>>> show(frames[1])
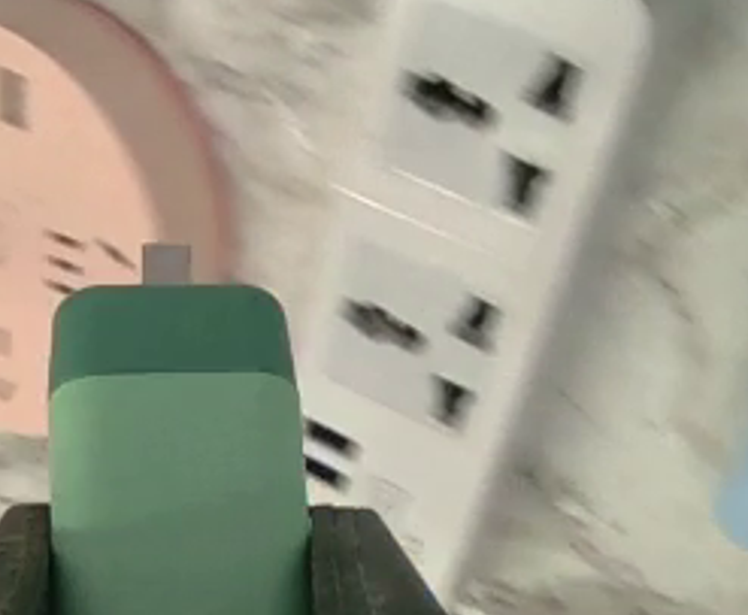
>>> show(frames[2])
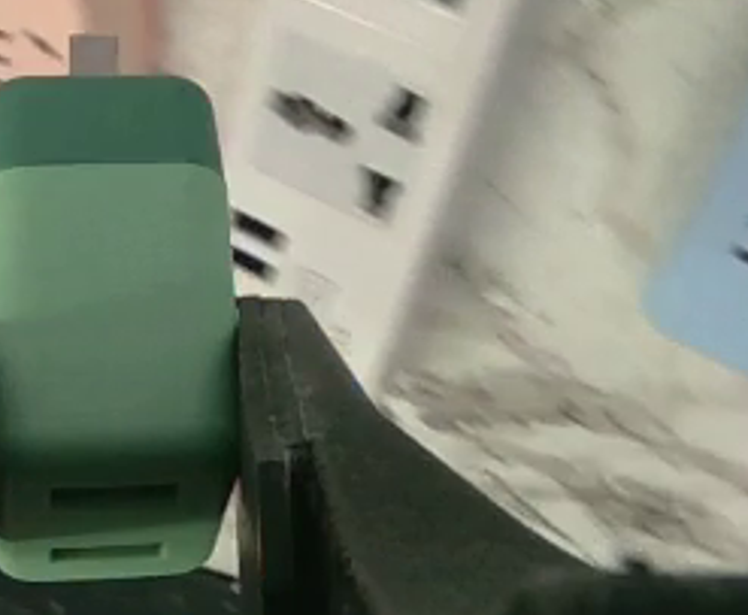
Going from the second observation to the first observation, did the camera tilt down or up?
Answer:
up
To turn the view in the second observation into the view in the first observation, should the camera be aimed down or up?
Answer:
up
